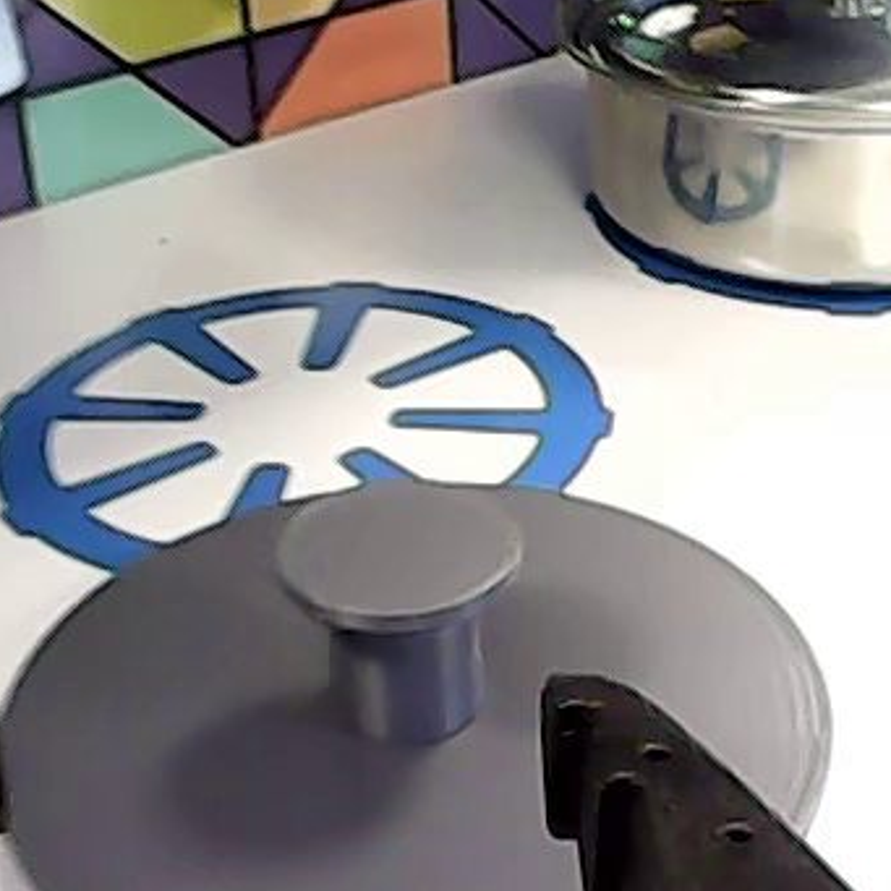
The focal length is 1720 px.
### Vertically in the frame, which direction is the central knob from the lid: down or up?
Up

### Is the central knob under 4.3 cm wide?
Yes

